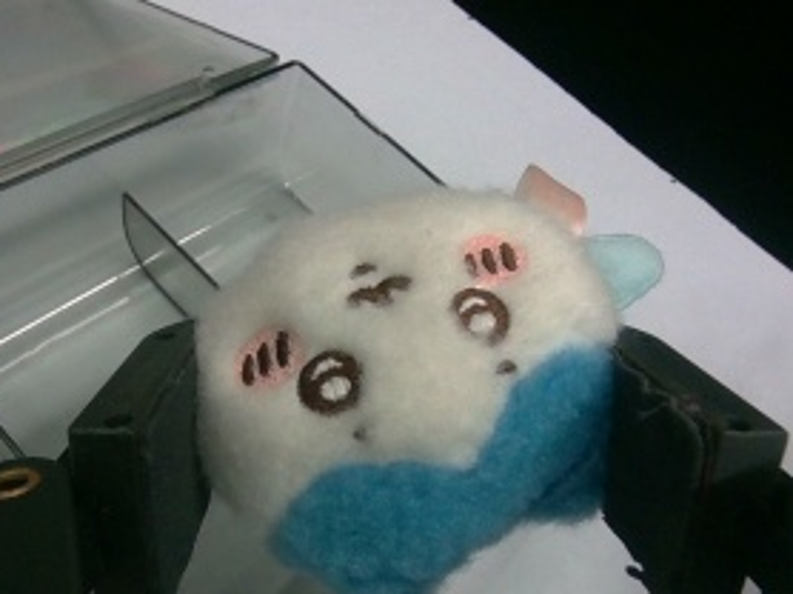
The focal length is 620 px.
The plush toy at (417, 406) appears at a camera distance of 2.6 inches.
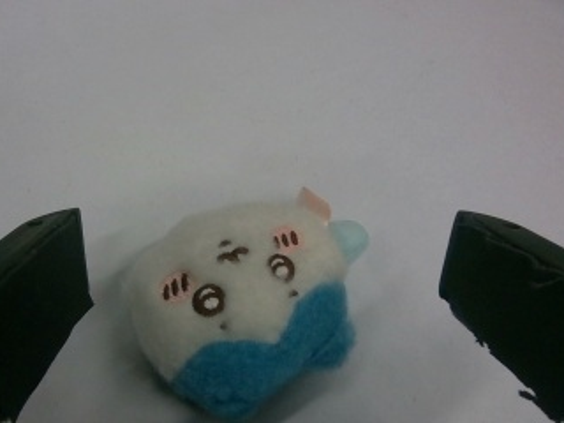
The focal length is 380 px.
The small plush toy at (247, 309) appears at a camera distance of 3.8 inches.
